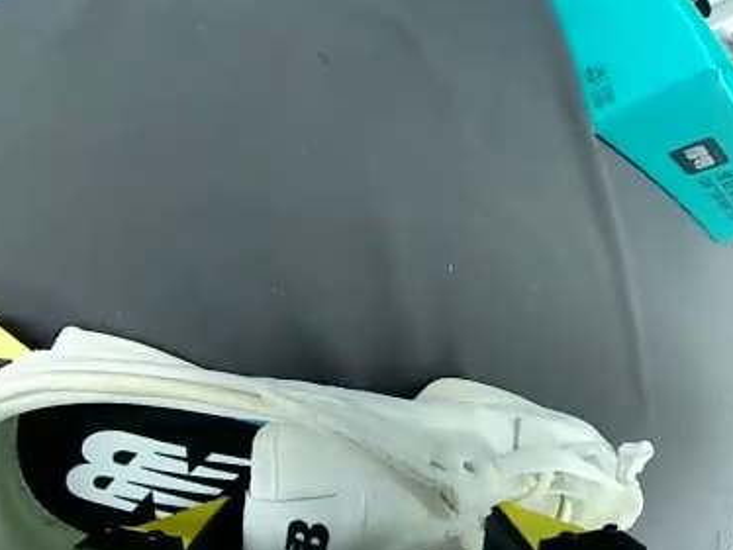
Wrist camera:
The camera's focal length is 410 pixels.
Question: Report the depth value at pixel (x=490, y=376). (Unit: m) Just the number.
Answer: 0.211

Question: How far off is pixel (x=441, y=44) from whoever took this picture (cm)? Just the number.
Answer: 25.6

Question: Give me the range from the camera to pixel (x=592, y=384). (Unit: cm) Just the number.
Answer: 24.9

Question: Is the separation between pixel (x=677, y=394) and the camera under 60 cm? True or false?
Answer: true

